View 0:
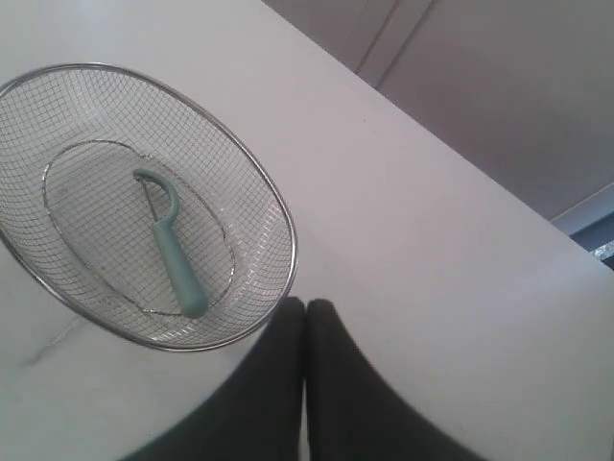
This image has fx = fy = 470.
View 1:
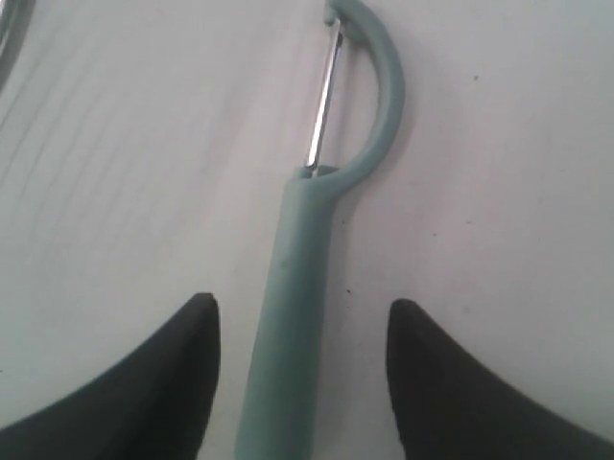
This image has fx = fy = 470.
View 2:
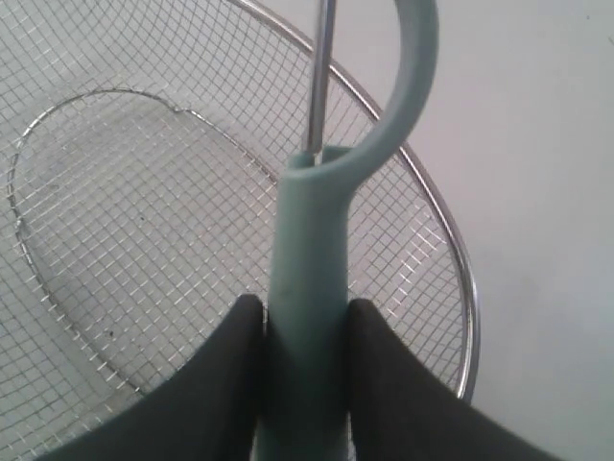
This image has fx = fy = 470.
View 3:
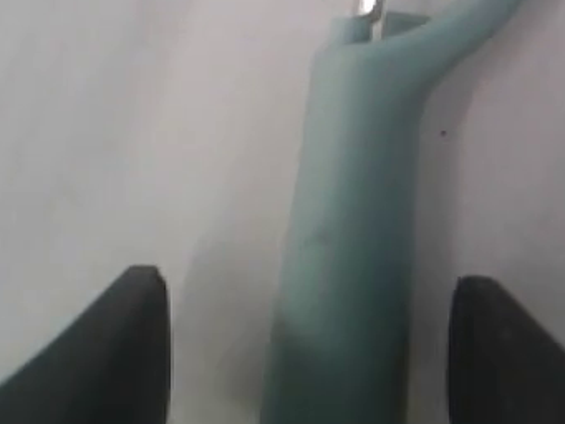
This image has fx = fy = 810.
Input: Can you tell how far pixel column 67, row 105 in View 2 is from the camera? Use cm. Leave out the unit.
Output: 28.7
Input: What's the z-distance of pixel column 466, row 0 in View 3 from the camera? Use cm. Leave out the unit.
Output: 11.9
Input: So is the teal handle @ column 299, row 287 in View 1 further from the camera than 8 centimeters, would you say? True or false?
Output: true
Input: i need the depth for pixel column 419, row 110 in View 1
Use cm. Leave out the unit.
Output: 16.5
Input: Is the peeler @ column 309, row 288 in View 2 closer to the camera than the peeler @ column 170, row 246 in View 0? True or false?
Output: true
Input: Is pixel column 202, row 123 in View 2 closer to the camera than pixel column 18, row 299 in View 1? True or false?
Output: false
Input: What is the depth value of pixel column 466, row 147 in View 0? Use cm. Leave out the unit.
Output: 103.4
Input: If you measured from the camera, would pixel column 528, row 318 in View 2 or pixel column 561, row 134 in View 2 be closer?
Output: pixel column 528, row 318 in View 2
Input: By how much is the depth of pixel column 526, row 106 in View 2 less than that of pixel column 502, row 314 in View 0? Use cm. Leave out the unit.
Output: 23.8
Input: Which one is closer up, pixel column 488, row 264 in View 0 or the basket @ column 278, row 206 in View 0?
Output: basket @ column 278, row 206 in View 0
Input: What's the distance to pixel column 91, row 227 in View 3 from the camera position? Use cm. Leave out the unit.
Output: 13.4
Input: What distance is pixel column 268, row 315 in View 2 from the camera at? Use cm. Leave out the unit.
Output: 10.7
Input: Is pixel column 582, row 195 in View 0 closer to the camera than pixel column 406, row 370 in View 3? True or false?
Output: false
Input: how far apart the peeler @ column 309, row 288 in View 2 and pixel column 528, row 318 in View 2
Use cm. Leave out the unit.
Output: 20.3
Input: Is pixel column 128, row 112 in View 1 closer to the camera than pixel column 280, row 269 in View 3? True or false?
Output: false
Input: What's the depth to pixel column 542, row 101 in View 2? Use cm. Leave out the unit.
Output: 31.0
